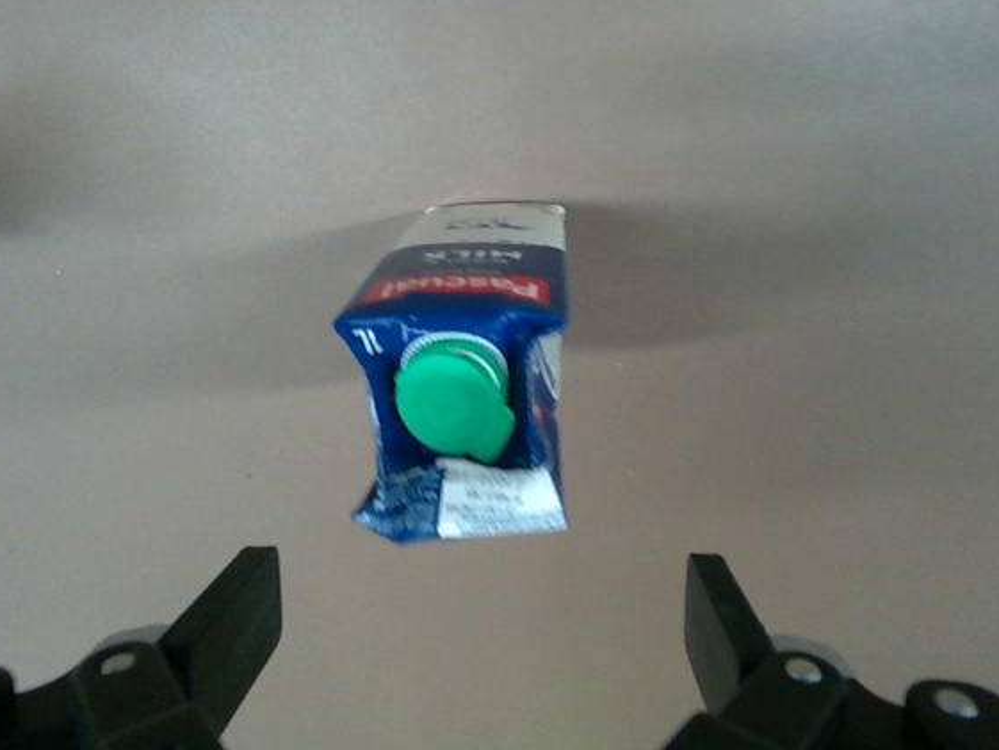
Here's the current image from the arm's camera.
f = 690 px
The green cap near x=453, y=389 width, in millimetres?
Approximately 31 mm
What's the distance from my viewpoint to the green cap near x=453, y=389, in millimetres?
Approximately 191 mm
